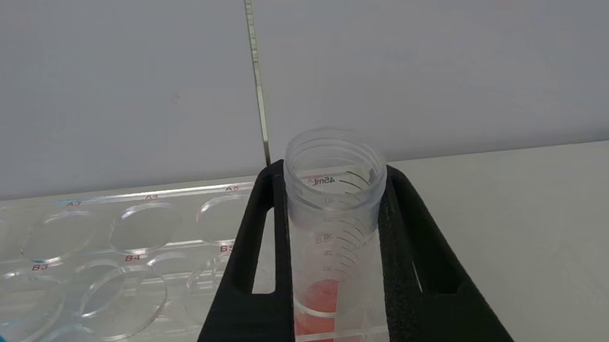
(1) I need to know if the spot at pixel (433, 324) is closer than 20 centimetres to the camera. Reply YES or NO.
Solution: YES
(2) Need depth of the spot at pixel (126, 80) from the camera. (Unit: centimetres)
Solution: 25.4 centimetres
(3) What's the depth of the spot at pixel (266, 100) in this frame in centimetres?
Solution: 27.6 centimetres
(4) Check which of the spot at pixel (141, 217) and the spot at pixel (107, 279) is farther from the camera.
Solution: the spot at pixel (141, 217)
